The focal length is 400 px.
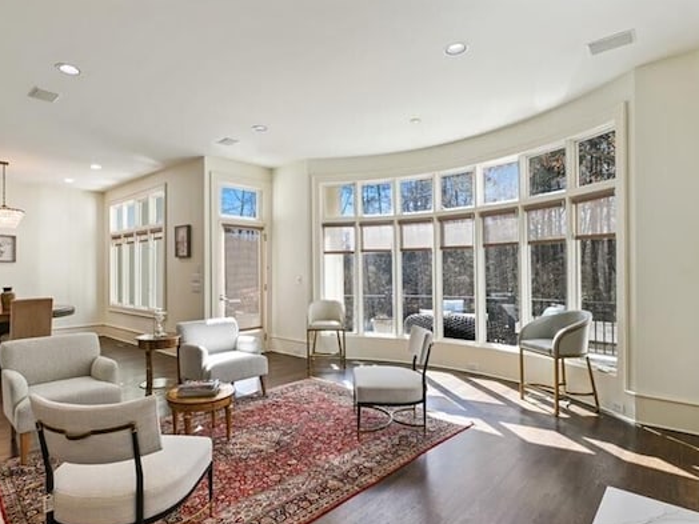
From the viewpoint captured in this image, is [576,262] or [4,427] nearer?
[4,427]

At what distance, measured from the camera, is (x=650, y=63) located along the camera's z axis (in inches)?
147

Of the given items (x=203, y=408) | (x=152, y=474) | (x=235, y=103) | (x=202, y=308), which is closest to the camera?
(x=152, y=474)

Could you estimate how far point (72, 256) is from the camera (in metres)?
8.13

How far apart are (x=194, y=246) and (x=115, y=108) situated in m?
2.46

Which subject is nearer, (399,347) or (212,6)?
(212,6)

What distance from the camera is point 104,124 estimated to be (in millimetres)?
4705

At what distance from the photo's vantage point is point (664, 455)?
3.16 meters

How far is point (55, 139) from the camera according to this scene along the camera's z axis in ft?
16.9

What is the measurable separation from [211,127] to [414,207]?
3097mm

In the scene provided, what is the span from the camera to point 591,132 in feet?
14.3

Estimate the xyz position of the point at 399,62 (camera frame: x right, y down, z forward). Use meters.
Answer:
(0.41, -1.69, 3.47)

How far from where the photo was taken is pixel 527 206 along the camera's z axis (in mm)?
5039

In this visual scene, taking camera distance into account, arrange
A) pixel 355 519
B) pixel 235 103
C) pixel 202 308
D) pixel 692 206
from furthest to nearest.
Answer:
pixel 202 308
pixel 235 103
pixel 692 206
pixel 355 519

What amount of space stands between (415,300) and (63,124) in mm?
5172

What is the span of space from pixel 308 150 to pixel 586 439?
479cm

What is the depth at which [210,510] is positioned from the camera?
229cm

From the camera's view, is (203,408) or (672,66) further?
(672,66)

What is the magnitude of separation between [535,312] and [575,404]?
3.74 ft

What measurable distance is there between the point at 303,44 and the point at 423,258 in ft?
12.1

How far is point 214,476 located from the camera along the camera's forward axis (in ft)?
8.87

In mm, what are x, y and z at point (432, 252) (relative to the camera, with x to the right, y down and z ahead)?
(1204, -134, 5980)

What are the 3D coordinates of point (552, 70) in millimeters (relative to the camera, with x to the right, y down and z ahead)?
(1799, -1708, 3735)
